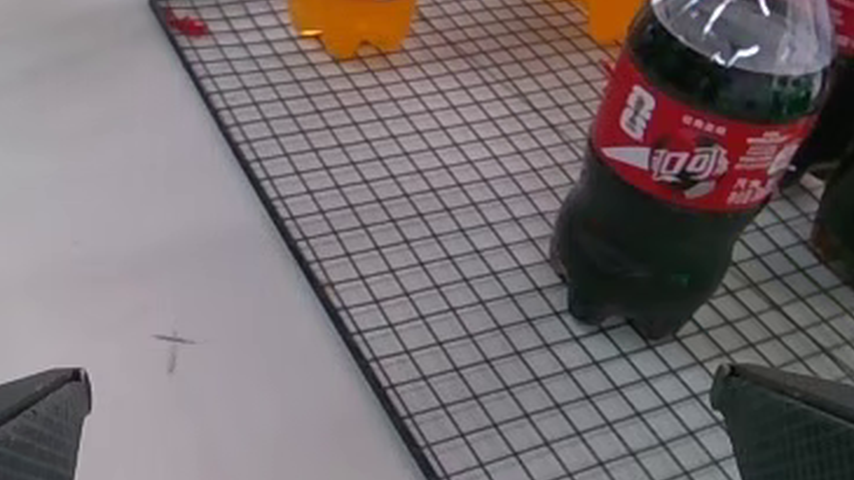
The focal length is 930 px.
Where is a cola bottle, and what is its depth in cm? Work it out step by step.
Position in the image: (696, 125)
Endpoints: (623, 49), (806, 133)
Size in pixels = sqrt((806 - 623)^2 + (133 - 49)^2) = 201 px
Actual size: about 6.1 cm
Distance from the camera = focal length * actual size / size in pixels = 930 * 6.1 / 201 = 28.2 cm
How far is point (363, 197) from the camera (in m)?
0.376
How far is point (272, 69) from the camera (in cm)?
43.2
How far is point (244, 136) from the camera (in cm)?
39.3
